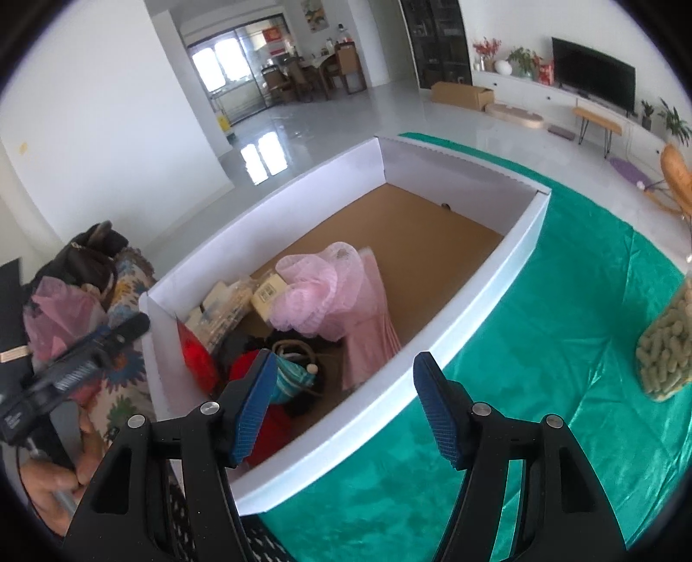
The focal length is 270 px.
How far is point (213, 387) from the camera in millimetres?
269

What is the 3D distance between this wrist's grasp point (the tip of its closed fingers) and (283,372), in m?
0.106

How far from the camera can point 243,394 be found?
0.082 metres

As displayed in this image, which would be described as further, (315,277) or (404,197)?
(404,197)

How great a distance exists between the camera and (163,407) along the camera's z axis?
0.631 ft

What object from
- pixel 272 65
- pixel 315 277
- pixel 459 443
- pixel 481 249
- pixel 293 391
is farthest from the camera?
pixel 272 65

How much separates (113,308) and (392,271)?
90.9cm

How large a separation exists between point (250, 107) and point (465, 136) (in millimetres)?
3964

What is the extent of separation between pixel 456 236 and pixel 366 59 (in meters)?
4.151

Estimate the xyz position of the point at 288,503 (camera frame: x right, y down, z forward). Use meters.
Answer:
(-0.055, 0.220, 0.200)

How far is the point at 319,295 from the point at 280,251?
210mm

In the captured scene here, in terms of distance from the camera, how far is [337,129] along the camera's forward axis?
7.615ft

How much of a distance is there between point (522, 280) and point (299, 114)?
12.343 feet

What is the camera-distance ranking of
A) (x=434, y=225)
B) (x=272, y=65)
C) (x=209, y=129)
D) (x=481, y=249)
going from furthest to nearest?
1. (x=272, y=65)
2. (x=209, y=129)
3. (x=434, y=225)
4. (x=481, y=249)

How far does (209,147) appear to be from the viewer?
5.419 feet

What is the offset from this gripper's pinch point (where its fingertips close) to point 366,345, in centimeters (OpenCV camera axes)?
(2.3, 2.2, 13.3)

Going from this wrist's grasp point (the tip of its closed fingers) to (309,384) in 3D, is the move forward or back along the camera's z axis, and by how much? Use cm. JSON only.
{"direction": "forward", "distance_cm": 9.6}

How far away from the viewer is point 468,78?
2.041 metres

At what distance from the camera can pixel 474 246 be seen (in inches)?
13.30

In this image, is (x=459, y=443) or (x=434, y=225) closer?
(x=459, y=443)

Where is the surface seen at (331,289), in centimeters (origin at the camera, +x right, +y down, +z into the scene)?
(-1.0, 0.3, 25.2)

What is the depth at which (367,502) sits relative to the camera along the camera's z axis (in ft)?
0.618

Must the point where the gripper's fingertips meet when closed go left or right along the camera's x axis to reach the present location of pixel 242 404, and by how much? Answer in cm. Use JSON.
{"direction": "left", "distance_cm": 3.3}

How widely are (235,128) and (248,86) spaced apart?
0.914 m

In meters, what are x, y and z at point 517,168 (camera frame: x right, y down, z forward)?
(0.364, -0.244, 0.428)

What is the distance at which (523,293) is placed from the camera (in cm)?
27.6

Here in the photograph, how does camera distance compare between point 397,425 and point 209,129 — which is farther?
point 209,129
